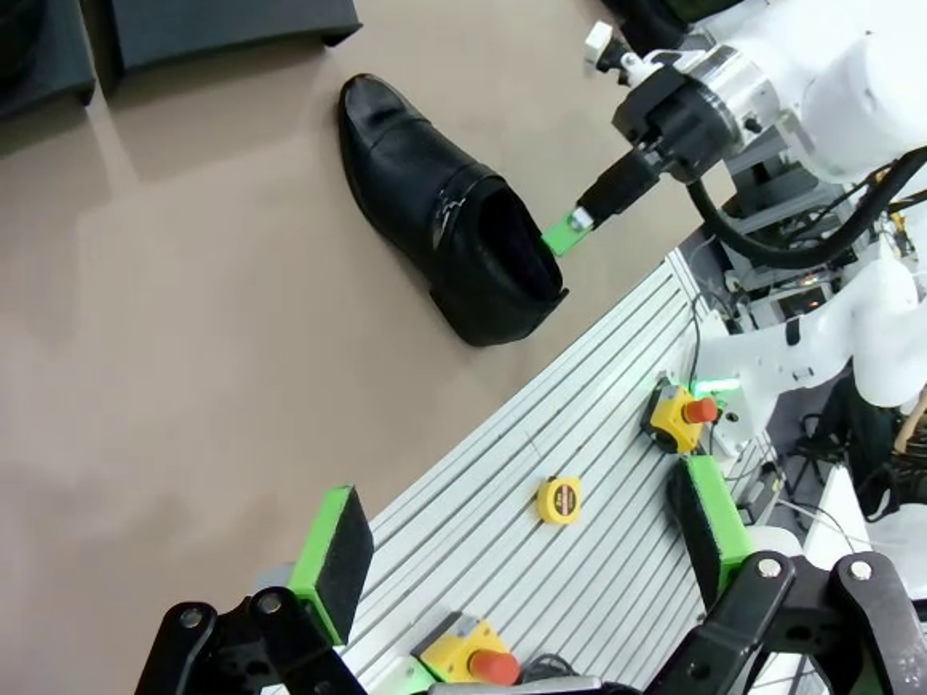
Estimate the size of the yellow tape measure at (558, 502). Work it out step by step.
Actual size ≈ 6.0 cm
Endpoints: (558, 476), (558, 524)
Size in pixels = 524 - 476 = 48 px
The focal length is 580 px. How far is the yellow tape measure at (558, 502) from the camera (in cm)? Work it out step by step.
Depth = focal length · actual size / size in pixels = 580 · 6.0 / 48 = 72.5 cm
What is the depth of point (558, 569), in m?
0.697
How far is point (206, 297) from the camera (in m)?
0.376
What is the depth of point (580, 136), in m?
0.719
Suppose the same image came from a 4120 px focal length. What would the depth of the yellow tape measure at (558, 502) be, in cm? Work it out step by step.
Depth = focal length · actual size / size in pixels = 4120 · 6.0 / 48 = 515.0 cm
